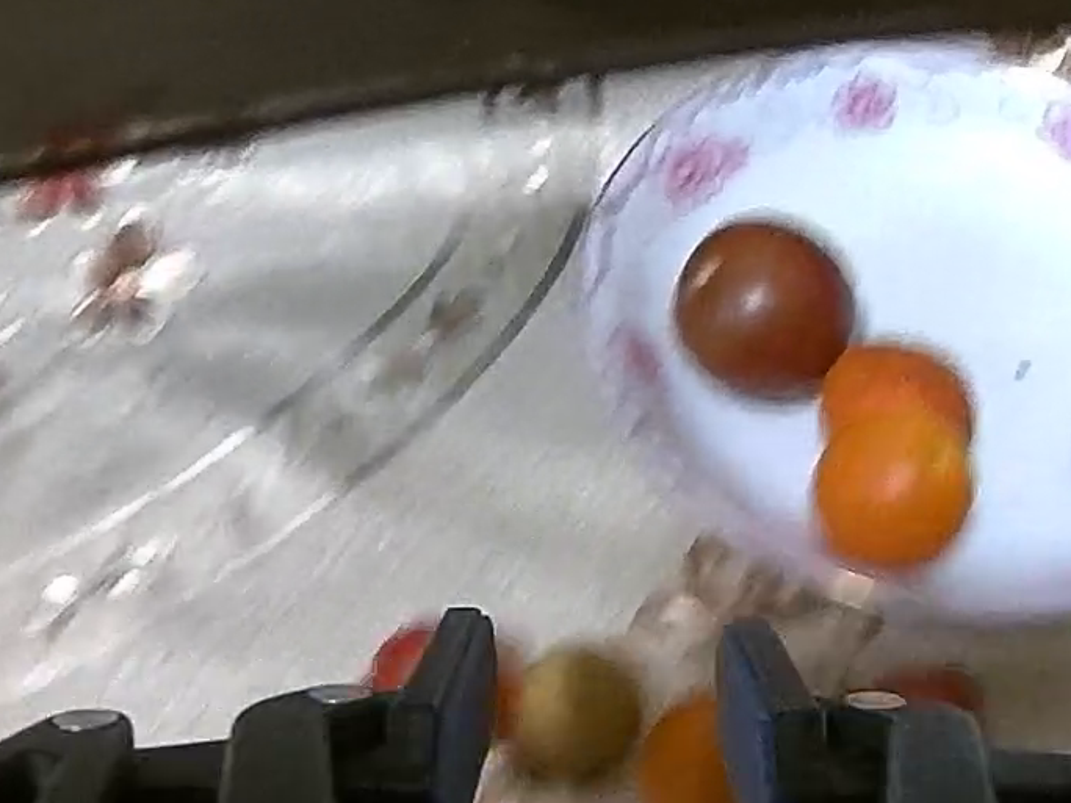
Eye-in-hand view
Which of the dark red tomato located at (764, 310) or the small tan fruit located at (576, 712) survives longer if the picture is cropped downward from its top?
A: the small tan fruit B: the dark red tomato
A

If this camera image were flipped horizontally twice, which side of the dark red tomato located at (764, 310) would the small tan fruit located at (576, 712) be on: left or right?
A: right B: left
B

If a scanner read this picture from top to bottom, which of the small tan fruit located at (576, 712) or the dark red tomato located at (764, 310) would get scanned first?
A: the small tan fruit B: the dark red tomato
B

Approaching the dark red tomato located at (764, 310) to sweep it apart from the small tan fruit located at (576, 712): come at it from the right or left, in camera terms?
A: left B: right
A

